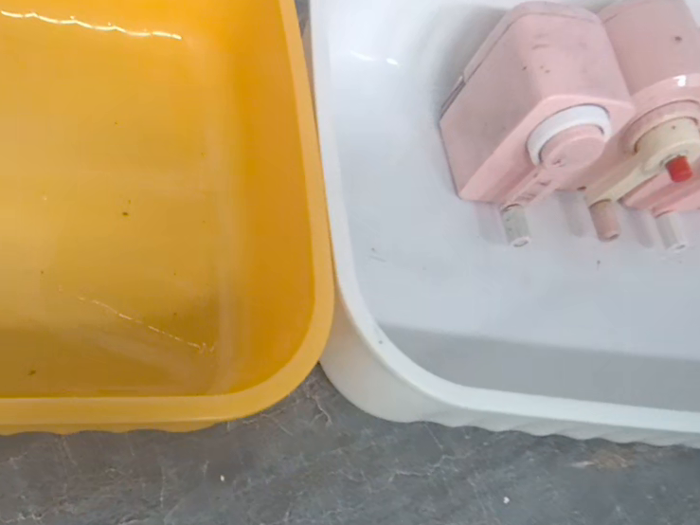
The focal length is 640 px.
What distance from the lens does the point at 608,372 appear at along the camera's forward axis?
377 millimetres

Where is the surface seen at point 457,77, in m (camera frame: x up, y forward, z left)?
(0.104, 0.428, -0.058)

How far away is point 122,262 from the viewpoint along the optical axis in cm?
28.4

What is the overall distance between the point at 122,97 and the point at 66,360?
0.14 meters

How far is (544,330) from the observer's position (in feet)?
1.22

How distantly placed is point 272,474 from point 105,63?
0.22m

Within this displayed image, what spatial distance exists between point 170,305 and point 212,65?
0.14m

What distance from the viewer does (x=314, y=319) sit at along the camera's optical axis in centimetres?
23.3

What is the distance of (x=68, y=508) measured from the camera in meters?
0.23

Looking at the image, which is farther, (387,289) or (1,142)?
(387,289)

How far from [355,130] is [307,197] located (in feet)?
0.43

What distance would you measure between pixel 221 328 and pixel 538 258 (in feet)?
0.63

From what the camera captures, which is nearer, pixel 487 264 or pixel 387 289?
pixel 387 289

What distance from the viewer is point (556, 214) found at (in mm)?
414

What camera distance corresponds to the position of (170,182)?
315mm

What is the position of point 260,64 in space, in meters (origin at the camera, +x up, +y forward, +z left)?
(0.089, 0.315, 0.046)

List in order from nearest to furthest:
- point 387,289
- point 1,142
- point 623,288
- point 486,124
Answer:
point 1,142, point 387,289, point 486,124, point 623,288

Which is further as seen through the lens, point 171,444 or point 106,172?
point 106,172

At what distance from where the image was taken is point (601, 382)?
0.37 meters

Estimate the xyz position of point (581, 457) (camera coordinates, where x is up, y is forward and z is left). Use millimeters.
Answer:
(-93, 348, -109)

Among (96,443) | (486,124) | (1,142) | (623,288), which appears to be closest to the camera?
(96,443)

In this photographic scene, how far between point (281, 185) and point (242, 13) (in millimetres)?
101

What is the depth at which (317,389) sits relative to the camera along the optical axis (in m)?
0.30
